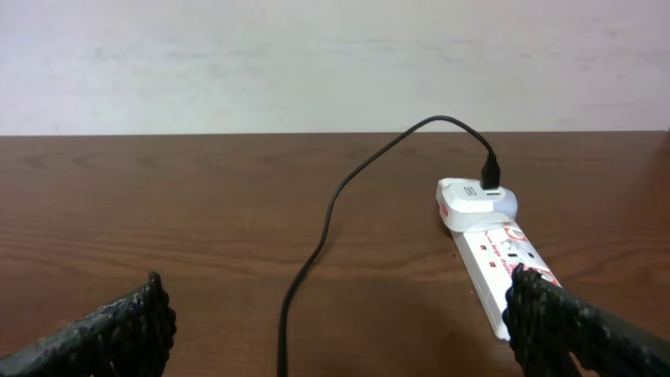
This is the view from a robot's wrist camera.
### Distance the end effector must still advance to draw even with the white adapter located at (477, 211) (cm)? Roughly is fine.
21 cm.

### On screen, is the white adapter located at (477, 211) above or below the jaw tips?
Above.

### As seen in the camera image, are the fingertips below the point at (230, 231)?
Yes.

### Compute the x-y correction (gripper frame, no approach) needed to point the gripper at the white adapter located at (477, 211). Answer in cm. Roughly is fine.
14 cm to the right / 8 cm down.

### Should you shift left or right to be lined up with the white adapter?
Right.

